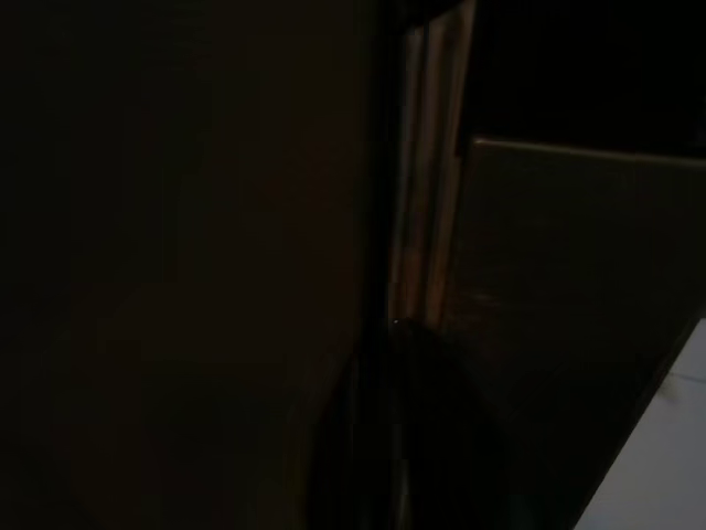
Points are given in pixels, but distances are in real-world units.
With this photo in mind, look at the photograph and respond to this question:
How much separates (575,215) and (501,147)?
0.85 inches

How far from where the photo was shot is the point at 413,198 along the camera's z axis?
0.094 metres

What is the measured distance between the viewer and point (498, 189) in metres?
0.089

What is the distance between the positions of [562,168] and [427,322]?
4.5 centimetres

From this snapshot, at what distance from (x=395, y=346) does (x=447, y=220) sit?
0.101 ft

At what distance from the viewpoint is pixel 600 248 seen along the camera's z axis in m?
0.095

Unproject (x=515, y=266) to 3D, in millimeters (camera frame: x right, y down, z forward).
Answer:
(36, 2, 97)

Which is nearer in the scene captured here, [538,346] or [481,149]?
[481,149]

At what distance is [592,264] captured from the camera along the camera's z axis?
0.100m

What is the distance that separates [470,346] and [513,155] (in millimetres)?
48

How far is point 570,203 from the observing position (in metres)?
0.089

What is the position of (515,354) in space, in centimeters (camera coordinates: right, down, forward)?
(4.1, 2.4, 11.1)

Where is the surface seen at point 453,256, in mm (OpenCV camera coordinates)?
(22, -1, 97)

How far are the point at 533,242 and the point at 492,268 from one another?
0.010 meters

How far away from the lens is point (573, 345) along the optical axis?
11.2 centimetres

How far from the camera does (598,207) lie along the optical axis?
90 mm

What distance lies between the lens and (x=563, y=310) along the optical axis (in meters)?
0.105

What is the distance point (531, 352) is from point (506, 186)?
4.6 centimetres

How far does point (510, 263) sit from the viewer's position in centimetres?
9.7
